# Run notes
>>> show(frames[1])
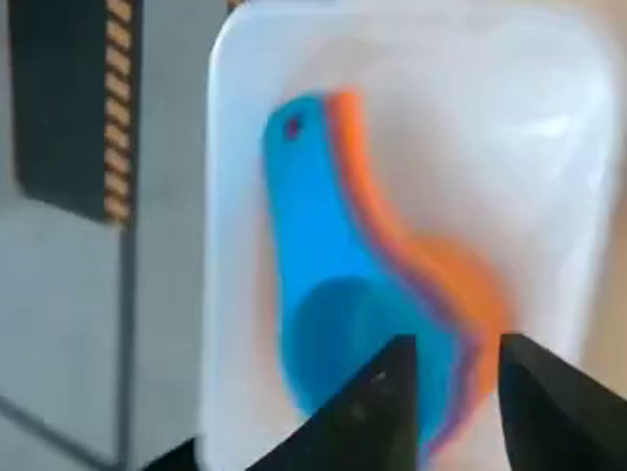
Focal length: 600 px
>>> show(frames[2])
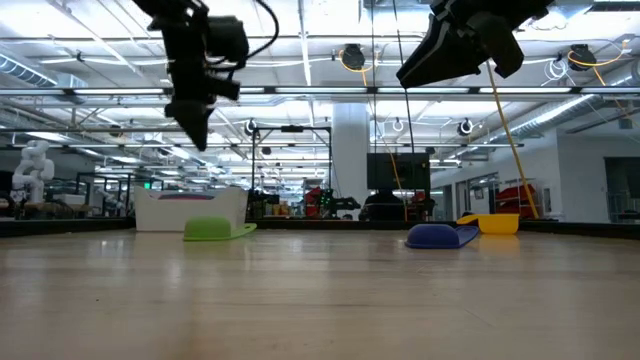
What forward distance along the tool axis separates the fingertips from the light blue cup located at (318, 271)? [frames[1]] 102 millimetres.
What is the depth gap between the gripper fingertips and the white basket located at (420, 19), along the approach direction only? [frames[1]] Approximately 169 millimetres.
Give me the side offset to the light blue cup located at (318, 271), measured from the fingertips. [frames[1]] Roughly 42 millimetres left for the light blue cup located at (318, 271).
